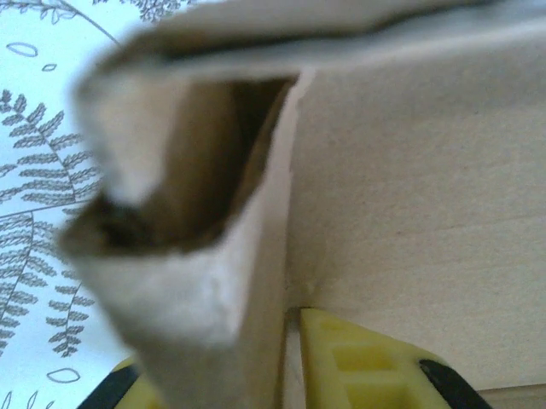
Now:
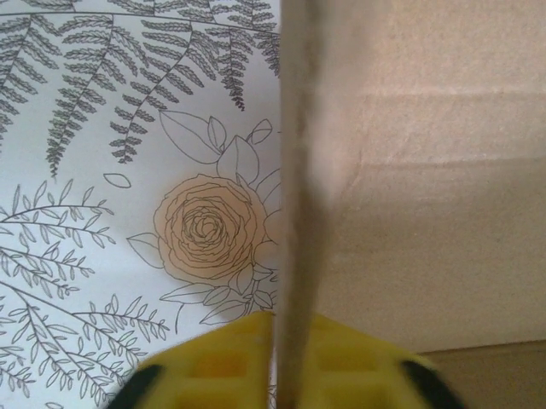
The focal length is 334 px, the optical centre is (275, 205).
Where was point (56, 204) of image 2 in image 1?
out of view
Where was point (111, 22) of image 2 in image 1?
[31, 219]
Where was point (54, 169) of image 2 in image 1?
out of view
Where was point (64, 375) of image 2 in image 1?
out of view
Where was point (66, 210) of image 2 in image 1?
out of view
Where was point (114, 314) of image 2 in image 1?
out of view
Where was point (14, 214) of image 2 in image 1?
out of view
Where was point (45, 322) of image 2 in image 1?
out of view
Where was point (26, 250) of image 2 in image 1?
out of view
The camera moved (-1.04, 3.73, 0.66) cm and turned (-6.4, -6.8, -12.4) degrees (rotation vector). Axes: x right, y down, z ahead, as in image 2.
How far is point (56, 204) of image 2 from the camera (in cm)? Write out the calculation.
Match in image 1: out of view, so can't triangulate
Depth ≈ 11.2 cm
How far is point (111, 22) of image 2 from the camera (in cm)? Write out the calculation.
Match in image 1: (31, 219)
Lens distortion: small
Corrected for the turn = (31, 219) rotated by (6.4, 6.8, 12.4) degrees = (91, 137)
Parallax in y = 137 - 22 = 115 px
Pixels from centre = 137 - 205 = -68 px
Depth = (focal length * move down - pixels from centre * move ahead) / parallax = (334 * 3.73 - (-68) * 0.66) / 115 = (1245.82 - (-44.88)) / 115 = 1290.7 / 115 = 11.2 cm
